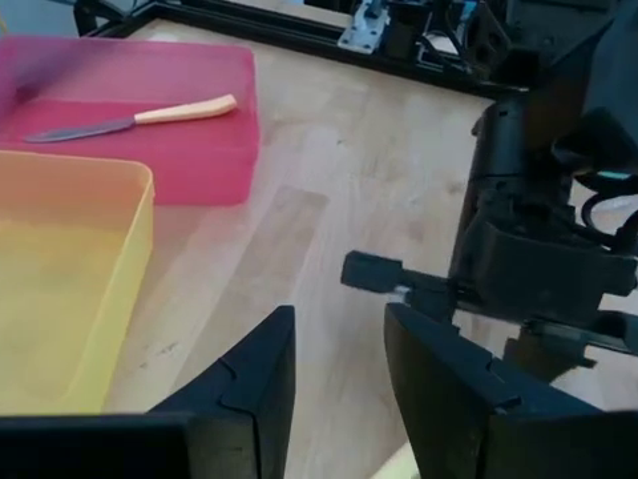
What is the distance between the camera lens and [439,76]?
23.48 inches

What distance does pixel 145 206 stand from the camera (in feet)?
0.965

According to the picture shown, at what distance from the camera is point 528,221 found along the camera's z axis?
0.744ft

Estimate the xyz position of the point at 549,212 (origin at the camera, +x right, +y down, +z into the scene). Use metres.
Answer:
(0.118, -0.014, 0.225)

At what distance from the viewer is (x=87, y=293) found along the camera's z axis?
305mm

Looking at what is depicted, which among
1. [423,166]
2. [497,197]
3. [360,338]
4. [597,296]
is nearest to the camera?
[597,296]

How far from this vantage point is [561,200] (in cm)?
22.7

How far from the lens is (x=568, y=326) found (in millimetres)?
226

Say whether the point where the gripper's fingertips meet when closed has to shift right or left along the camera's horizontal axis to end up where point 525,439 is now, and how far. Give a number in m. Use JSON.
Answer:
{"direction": "right", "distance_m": 0.020}

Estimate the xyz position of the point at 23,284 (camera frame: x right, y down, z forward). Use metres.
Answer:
(-0.217, 0.033, 0.302)

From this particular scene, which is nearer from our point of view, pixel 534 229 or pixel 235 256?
pixel 534 229

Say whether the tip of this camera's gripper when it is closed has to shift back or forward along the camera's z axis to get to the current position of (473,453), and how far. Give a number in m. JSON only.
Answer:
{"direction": "back", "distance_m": 0.045}

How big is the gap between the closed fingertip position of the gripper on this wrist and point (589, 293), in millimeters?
150

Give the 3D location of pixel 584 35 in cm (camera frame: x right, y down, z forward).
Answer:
(13.5, -10.4, 22.6)

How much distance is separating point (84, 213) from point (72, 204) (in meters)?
0.012

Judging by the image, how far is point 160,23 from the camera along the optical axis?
0.621 metres

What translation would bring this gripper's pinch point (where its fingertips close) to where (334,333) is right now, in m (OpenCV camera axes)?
(0.006, 0.048, 0.204)

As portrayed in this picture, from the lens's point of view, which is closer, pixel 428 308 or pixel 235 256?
pixel 428 308

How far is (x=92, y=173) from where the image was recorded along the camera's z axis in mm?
308

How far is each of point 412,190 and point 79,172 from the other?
30.1cm

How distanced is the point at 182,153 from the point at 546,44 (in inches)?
10.02

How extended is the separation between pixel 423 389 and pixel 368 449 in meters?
0.204

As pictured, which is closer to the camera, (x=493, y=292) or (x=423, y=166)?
(x=493, y=292)

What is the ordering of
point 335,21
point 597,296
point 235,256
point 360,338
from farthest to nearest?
point 335,21
point 235,256
point 360,338
point 597,296

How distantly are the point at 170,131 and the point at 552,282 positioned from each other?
1.266 ft

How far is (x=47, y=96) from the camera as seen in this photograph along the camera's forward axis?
0.458m

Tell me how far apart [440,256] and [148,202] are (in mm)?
244
